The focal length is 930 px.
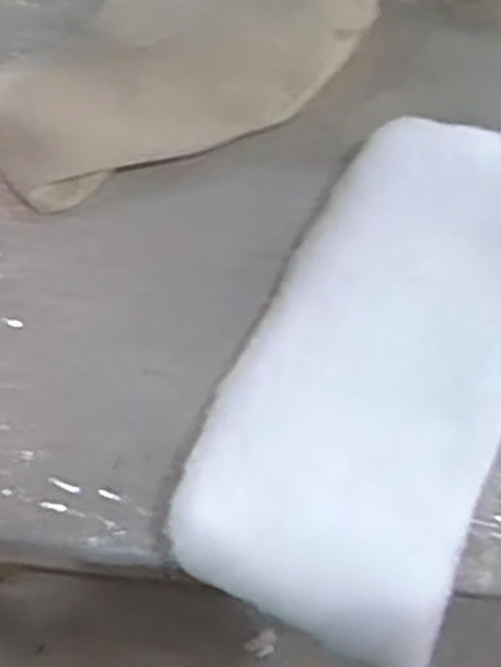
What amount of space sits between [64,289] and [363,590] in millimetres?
399

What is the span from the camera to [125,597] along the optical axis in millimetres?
1481

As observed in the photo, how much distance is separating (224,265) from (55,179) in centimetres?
18.2

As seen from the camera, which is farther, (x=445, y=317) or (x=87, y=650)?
(x=87, y=650)

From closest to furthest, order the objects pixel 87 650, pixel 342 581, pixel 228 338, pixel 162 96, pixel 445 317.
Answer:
1. pixel 342 581
2. pixel 445 317
3. pixel 228 338
4. pixel 162 96
5. pixel 87 650

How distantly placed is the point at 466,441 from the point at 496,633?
0.845 metres

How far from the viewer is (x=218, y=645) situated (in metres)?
1.431

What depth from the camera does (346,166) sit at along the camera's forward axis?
85.7cm

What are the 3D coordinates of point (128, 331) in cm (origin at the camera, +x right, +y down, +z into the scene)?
(-11.0, -0.1, 85.5)

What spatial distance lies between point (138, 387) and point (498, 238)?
0.335 meters

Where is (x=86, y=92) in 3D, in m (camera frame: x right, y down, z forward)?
(-0.158, -0.233, 0.931)

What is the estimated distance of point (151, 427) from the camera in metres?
0.808

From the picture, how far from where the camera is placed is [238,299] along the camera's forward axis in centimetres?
85.4

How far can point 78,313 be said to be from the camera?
863 mm

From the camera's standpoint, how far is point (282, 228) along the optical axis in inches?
34.09

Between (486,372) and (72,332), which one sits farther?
(72,332)

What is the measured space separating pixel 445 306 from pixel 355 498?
17.8 centimetres

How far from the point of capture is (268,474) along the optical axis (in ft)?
2.274

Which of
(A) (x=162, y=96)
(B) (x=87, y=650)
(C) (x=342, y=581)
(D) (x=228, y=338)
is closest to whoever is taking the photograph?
(C) (x=342, y=581)

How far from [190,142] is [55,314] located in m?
0.210

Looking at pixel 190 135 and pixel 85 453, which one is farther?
pixel 190 135

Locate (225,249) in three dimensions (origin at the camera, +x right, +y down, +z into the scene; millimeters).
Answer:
(-22, -77, 875)

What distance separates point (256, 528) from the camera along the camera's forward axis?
0.681 meters
